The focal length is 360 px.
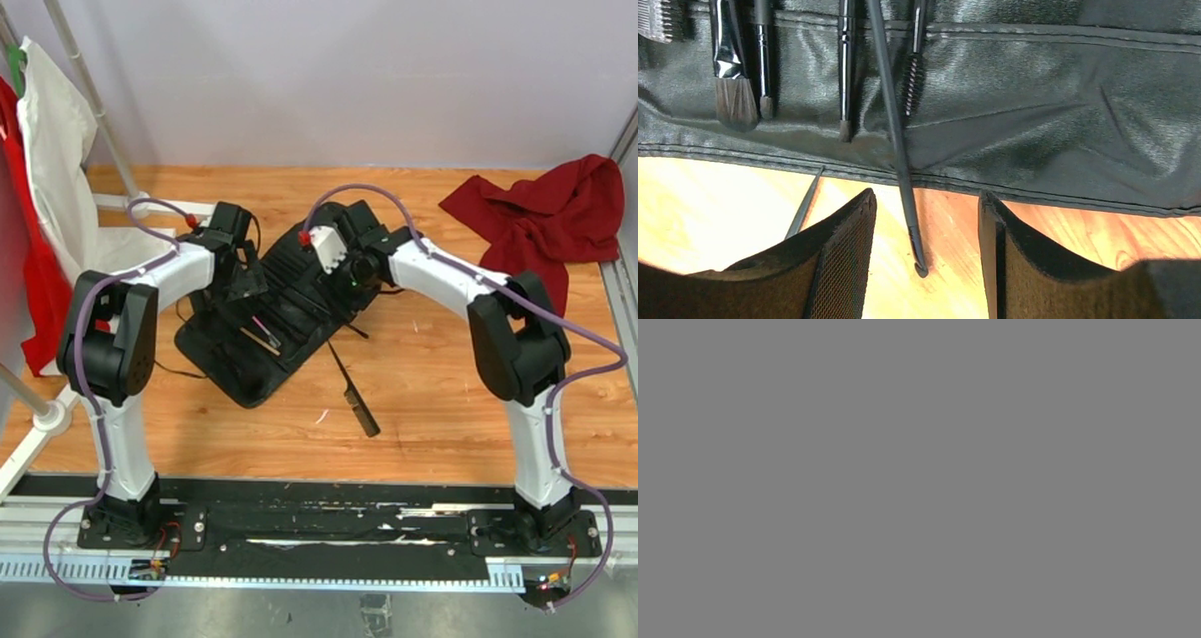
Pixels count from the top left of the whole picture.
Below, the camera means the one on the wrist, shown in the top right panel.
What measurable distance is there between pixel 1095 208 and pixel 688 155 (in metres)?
0.200

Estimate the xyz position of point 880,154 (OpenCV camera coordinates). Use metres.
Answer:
(-0.018, -0.003, 0.171)

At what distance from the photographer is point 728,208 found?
201 millimetres

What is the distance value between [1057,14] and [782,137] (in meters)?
0.133

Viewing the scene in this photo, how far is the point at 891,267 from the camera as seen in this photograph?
0.656 ft

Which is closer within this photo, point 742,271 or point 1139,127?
point 742,271

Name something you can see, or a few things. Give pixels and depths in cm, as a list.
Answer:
- comb (660, 1): 15.5 cm

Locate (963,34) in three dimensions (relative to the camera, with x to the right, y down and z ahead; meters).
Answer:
(0.018, -0.051, 0.145)

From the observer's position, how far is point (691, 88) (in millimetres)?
173

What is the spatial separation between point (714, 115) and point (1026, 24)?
14.6 centimetres

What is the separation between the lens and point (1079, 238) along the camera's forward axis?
17.7 centimetres

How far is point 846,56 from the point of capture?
149 mm

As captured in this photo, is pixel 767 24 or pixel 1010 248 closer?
pixel 1010 248

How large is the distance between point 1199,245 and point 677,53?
262 mm

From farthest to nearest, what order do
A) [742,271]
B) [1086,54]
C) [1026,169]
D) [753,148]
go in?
[753,148] > [1026,169] > [1086,54] > [742,271]

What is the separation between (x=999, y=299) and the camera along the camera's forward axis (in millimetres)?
93

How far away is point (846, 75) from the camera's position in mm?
151

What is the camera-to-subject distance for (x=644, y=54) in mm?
172
